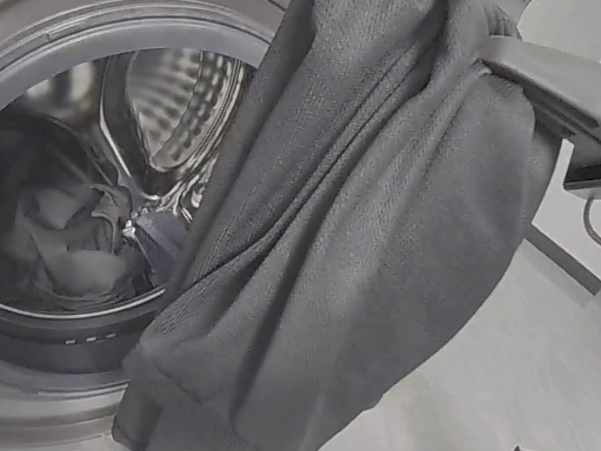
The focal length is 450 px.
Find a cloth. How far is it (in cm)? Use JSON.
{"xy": [378, 185], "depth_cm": 15.6}
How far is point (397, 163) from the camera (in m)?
0.155
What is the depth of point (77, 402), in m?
0.366
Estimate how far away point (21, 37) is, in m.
0.179
